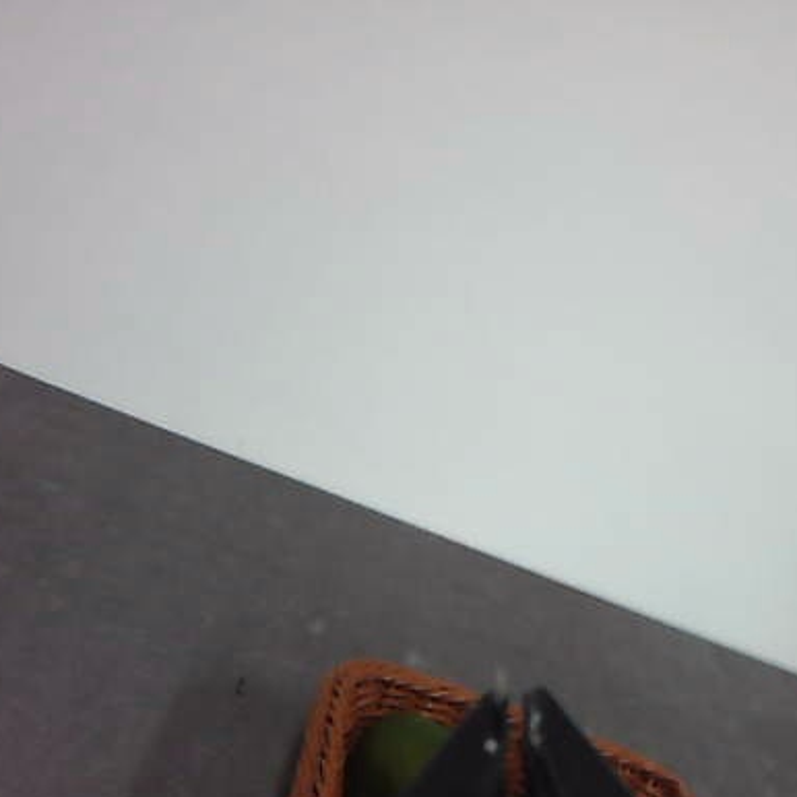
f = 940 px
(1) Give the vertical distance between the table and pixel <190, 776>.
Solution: Around 0.0 inches.
